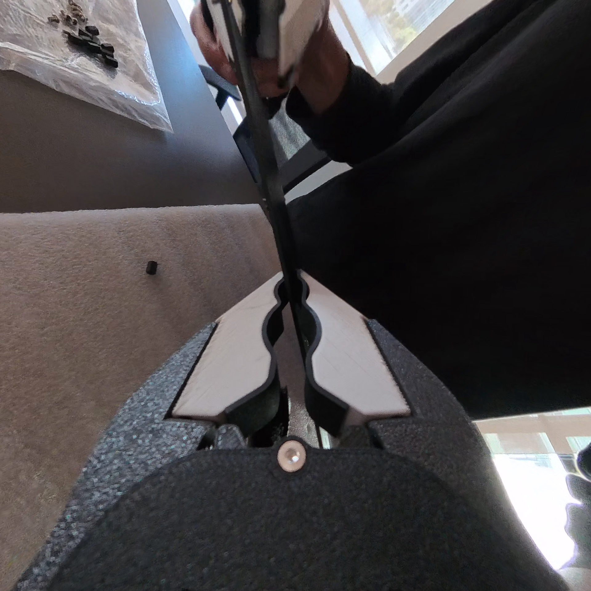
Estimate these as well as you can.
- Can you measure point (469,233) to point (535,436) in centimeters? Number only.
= 211.7
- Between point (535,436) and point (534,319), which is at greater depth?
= point (535,436)
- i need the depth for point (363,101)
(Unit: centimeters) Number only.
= 30.7
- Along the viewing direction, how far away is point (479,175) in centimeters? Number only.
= 23.3
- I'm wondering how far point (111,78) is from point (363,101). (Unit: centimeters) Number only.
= 26.6
